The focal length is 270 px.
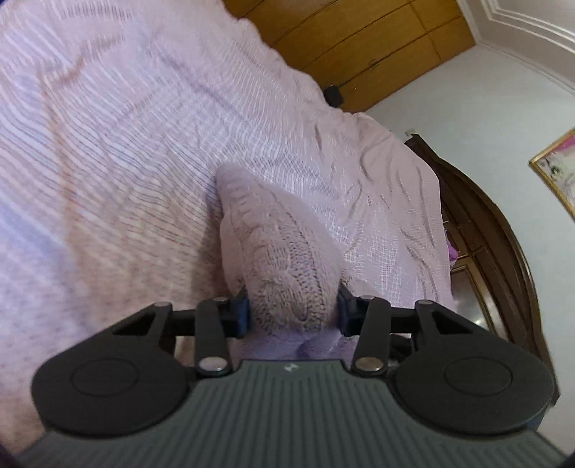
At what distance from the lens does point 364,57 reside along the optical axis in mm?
2430

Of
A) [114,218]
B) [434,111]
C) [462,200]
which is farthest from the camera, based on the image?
[434,111]

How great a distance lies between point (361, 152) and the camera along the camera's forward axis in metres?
1.276

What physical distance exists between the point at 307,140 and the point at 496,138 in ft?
6.629

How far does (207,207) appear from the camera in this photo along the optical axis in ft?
0.812

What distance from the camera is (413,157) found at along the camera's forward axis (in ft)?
4.393

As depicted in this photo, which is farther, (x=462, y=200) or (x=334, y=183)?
(x=462, y=200)

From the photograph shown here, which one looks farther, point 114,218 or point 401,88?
point 401,88

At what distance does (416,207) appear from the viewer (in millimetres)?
1146

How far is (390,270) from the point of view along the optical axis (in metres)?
0.648

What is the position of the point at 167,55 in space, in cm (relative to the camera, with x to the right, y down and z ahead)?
(-18.4, -25.4, 30.5)

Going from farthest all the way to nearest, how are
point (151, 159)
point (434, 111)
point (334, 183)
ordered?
1. point (434, 111)
2. point (334, 183)
3. point (151, 159)

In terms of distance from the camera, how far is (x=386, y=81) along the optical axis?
2.655 metres

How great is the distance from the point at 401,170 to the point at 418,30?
230.4cm

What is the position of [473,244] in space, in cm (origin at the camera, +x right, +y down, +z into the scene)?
(115.1, 10.8, 141.1)

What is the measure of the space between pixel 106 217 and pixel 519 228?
2.018 m

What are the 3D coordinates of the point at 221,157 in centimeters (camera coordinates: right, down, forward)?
(-8.4, -8.4, 30.8)

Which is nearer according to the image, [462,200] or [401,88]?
[462,200]

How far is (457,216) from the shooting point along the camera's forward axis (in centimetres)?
157.8

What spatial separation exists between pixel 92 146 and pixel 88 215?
0.211 ft

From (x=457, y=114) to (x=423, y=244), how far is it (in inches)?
74.69

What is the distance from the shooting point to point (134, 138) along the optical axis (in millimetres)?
203

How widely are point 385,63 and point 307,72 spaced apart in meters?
0.901
